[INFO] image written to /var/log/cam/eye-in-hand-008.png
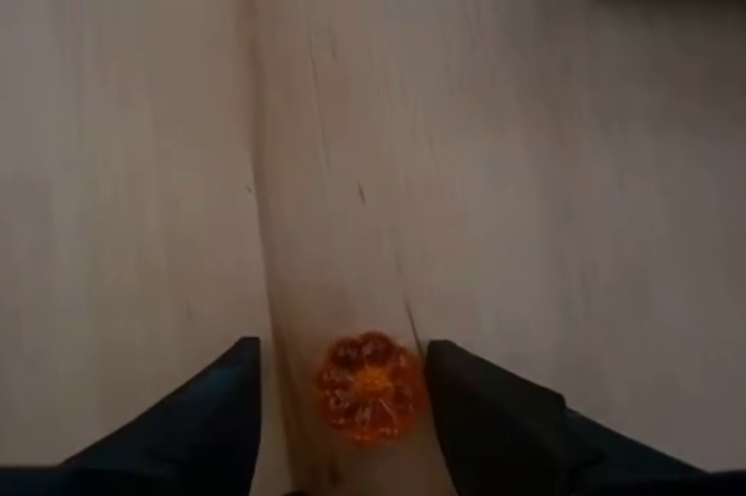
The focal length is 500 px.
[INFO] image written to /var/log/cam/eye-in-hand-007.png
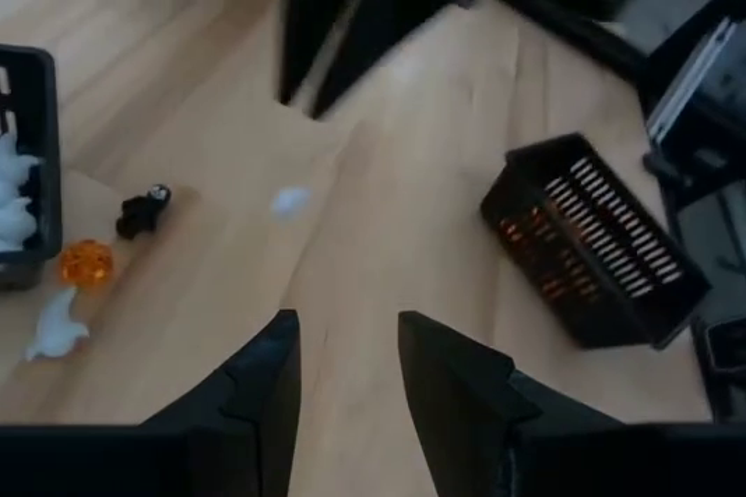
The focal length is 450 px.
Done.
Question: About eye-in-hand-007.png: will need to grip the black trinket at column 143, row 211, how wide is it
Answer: 2.1 cm.

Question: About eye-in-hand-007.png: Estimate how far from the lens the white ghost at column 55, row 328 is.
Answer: 19.8 cm.

